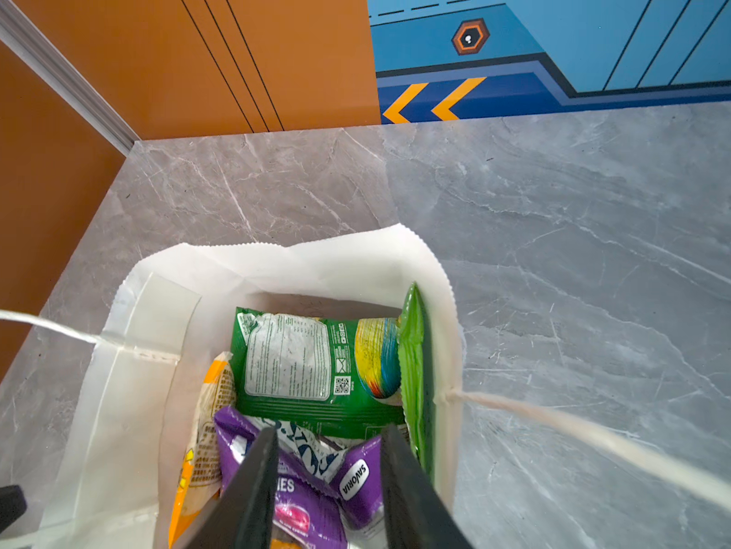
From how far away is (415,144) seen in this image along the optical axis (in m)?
0.520

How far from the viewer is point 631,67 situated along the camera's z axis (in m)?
0.455

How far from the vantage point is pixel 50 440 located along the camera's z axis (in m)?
0.408

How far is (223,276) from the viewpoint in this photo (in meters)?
0.193

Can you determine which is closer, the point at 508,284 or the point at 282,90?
the point at 508,284

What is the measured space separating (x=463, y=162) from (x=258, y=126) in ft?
1.346

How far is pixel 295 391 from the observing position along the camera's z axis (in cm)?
20.4

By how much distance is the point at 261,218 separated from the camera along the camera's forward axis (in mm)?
509

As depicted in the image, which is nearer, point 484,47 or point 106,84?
point 484,47

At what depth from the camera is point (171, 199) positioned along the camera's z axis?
56.5 centimetres

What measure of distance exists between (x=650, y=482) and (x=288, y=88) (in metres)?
0.660

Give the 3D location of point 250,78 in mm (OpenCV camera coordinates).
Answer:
(-207, -328, 520)

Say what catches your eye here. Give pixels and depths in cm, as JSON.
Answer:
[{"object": "green-white bag", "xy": [312, 366], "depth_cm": 20.9}, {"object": "purple packet", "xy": [307, 494], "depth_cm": 15.2}]

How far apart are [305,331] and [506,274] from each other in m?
0.294

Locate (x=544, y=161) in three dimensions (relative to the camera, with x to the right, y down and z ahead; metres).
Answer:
(0.249, -0.150, 0.468)

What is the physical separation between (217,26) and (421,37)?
31.3 cm

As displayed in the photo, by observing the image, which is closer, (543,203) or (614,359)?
(614,359)

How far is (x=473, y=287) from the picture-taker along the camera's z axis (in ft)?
1.345
